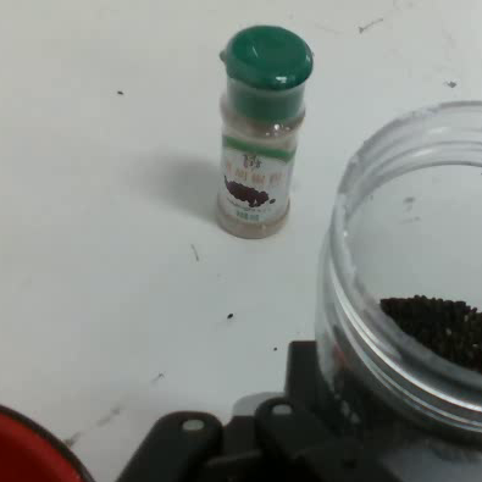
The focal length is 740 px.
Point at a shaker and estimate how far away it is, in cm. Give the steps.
Pixel: (264, 136)
Edges: (222, 131), (298, 132)
Apparent size = sqrt((298 - 222)^2 + (132 - 131)^2) = 76 px
Real size: about 3.4 cm
Distance = focal length * real size / apparent size = 740 * 3.4 / 76 = 33.1 cm
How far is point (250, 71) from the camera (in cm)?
29.8
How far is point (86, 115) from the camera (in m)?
0.416
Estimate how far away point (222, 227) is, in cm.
38.1
